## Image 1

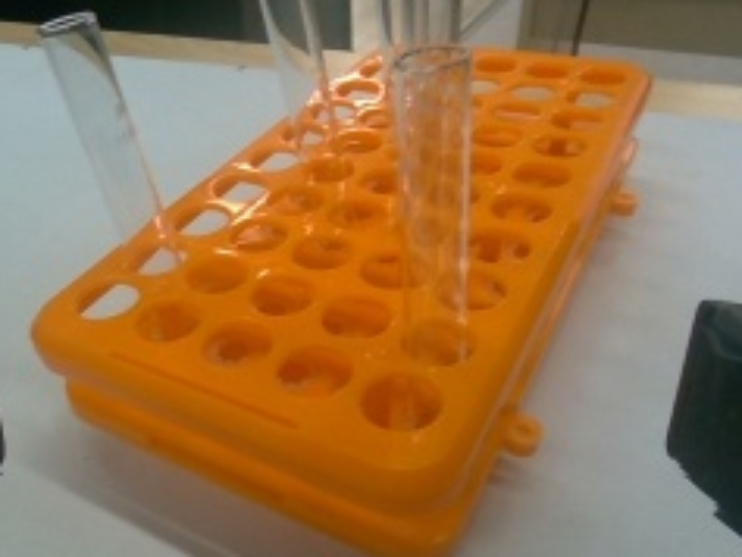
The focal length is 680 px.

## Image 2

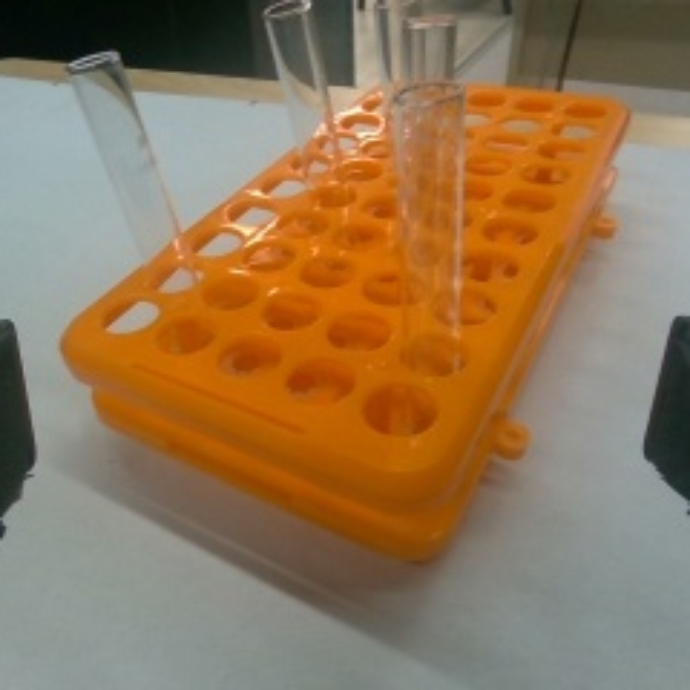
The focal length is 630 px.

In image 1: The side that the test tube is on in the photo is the left.
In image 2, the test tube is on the left.
